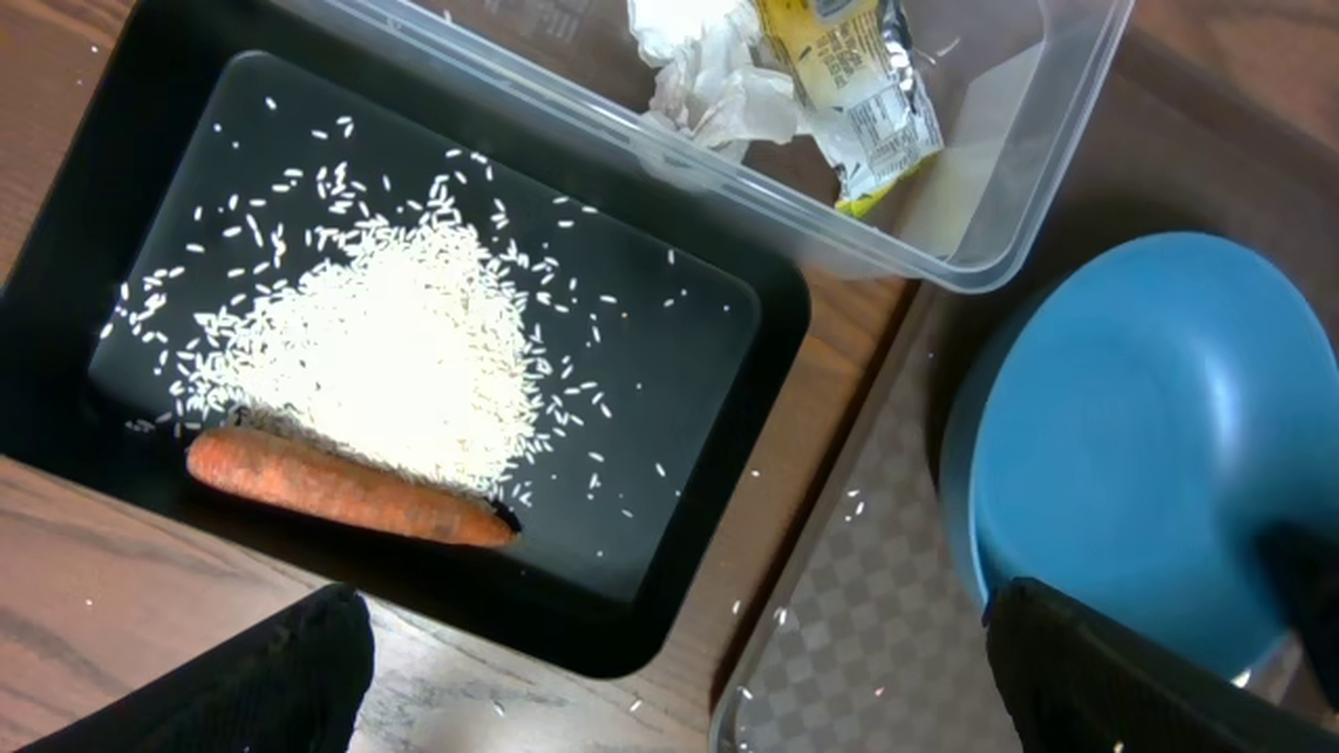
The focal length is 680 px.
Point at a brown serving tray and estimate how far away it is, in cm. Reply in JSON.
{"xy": [863, 672], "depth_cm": 32.4}
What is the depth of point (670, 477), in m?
0.31
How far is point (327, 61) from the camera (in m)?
0.28
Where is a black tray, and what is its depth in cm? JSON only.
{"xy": [578, 605], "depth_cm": 30.4}
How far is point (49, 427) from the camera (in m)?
0.26
